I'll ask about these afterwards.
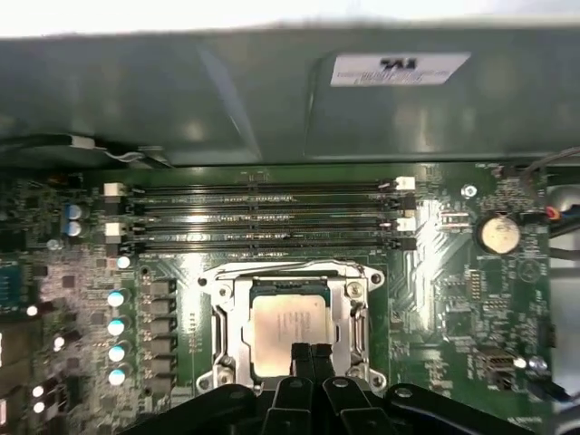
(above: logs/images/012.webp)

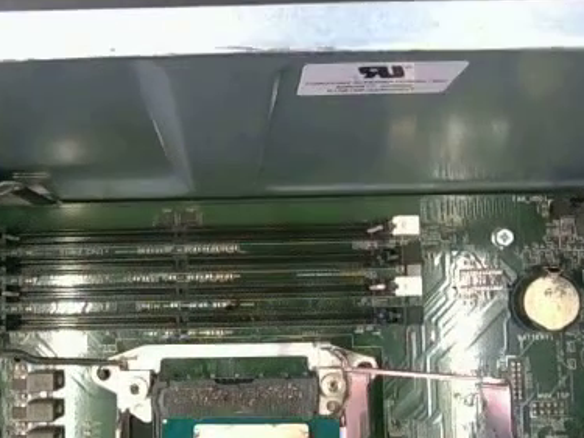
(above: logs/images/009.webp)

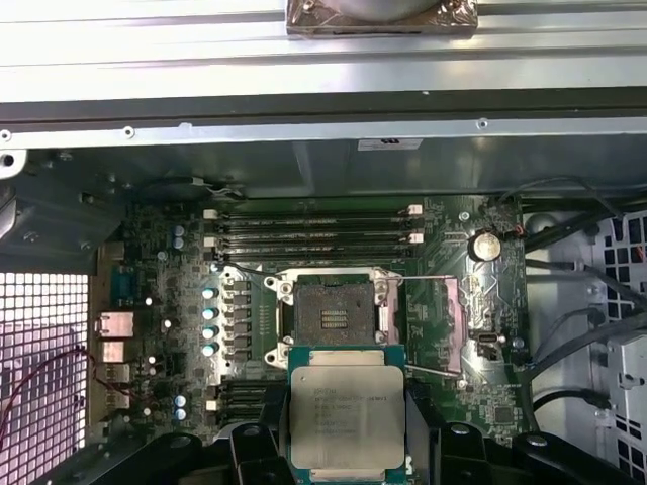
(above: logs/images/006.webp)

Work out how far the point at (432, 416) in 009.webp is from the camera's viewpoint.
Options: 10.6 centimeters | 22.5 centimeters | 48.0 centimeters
22.5 centimeters
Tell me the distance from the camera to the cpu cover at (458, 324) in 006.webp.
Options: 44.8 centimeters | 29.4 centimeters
29.4 centimeters
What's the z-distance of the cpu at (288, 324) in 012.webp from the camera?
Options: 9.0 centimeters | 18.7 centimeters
18.7 centimeters
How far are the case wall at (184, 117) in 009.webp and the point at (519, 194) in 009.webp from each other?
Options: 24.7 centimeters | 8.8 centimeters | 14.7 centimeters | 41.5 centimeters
14.7 centimeters
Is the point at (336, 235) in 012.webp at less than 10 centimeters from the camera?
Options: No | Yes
No
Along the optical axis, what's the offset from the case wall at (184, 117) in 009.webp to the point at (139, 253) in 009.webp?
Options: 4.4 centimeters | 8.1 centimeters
8.1 centimeters
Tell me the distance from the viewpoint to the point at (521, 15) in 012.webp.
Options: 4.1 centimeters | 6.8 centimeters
6.8 centimeters
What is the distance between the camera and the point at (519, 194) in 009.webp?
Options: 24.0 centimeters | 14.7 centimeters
24.0 centimeters
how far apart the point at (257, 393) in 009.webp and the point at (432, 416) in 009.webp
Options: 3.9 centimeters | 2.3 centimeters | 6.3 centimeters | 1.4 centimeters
6.3 centimeters
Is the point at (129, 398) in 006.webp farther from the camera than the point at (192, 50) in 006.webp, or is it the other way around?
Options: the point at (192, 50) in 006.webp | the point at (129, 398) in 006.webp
the point at (192, 50) in 006.webp
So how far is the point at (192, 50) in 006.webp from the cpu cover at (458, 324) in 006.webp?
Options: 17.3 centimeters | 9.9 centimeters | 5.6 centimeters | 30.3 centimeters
30.3 centimeters
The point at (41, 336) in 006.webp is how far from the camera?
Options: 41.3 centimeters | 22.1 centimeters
22.1 centimeters
